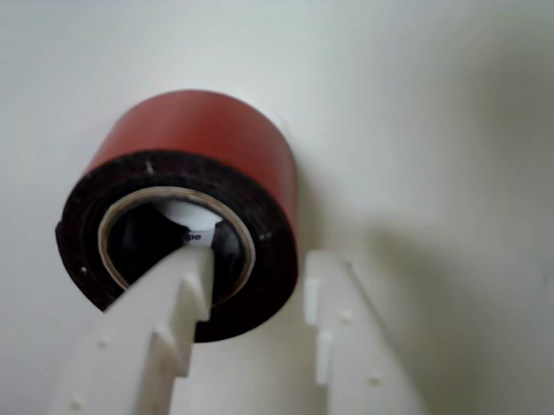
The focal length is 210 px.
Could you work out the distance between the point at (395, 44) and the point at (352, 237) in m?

0.112

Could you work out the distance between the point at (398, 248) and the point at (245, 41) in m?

0.155

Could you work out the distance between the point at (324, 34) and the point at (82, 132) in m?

0.149

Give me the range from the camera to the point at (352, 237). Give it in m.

0.139

